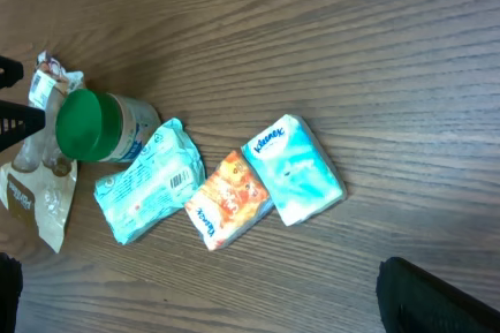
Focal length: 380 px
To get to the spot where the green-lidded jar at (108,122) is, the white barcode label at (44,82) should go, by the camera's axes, 11.6 cm right, 5.6 cm down and 13.6 cm back.
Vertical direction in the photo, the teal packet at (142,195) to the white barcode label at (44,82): up.
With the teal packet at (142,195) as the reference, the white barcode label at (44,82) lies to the left in the picture.
